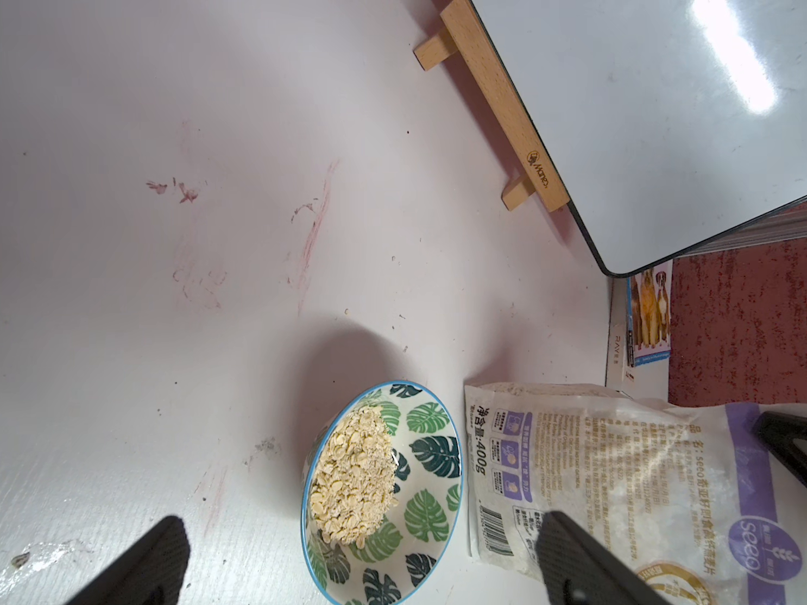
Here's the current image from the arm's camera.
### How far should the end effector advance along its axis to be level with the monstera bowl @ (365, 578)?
6.9 centimetres

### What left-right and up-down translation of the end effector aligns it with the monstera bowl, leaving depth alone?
Right: 0.1 centimetres; down: 13.8 centimetres

